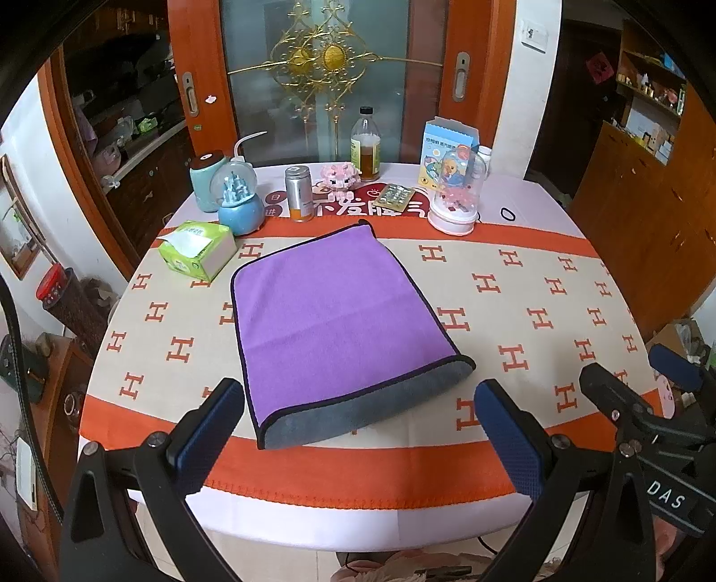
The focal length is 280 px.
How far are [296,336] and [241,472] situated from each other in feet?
0.670

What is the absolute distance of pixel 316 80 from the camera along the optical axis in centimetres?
56.9

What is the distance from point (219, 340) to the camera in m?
0.382

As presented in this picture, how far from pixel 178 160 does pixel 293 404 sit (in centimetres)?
193.2

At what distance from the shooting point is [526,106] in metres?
0.550

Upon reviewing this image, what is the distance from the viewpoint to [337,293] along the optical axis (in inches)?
17.01

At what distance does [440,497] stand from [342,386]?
19.0 centimetres

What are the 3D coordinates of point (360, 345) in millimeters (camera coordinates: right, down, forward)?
(5, 58, 378)

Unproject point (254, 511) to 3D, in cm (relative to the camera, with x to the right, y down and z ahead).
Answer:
(-12.0, 24.5, 24.0)

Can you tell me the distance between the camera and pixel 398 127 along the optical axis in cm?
71.1

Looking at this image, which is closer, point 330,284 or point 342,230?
point 330,284

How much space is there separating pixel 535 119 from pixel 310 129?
0.713 meters

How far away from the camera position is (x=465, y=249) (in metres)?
0.509

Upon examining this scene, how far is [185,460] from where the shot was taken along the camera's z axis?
2.47 inches

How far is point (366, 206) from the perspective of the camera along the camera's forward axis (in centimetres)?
59.1

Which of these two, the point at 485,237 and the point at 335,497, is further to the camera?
the point at 485,237

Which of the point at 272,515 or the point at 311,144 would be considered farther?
the point at 311,144

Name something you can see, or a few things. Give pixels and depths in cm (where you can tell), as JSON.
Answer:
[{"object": "blister pack", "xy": [395, 196], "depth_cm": 61.3}, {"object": "blue box", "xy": [448, 148]}, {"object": "domed pink ornament", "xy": [454, 197], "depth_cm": 49.0}, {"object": "silver can", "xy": [298, 194], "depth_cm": 50.3}, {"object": "green tissue pack", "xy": [197, 251], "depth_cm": 41.3}, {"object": "table", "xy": [515, 287], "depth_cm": 45.1}]
